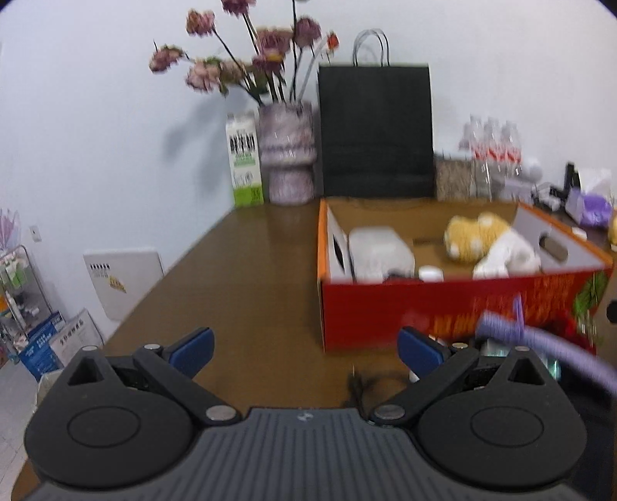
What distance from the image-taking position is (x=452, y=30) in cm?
51.9

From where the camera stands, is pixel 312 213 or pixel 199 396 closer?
pixel 199 396

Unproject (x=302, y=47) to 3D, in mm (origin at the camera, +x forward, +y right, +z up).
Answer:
(474, -9, 429)

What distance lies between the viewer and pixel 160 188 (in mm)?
803

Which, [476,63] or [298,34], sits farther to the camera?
[476,63]

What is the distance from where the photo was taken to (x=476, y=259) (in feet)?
1.080

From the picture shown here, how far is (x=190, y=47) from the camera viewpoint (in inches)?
23.94

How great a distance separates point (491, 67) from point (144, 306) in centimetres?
95.8

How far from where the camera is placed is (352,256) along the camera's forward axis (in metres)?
0.324

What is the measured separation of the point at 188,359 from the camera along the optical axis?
0.112 metres

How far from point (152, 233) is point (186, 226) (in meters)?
0.141

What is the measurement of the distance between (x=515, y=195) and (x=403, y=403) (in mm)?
743

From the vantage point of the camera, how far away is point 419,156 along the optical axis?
590 millimetres

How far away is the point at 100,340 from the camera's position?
1.143m

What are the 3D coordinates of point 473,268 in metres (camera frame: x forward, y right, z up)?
(0.336, 0.220, -0.014)

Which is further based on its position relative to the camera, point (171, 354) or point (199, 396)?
point (171, 354)

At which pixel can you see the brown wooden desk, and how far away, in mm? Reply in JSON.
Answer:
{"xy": [247, 270], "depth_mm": 386}

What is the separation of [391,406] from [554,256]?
0.391 meters
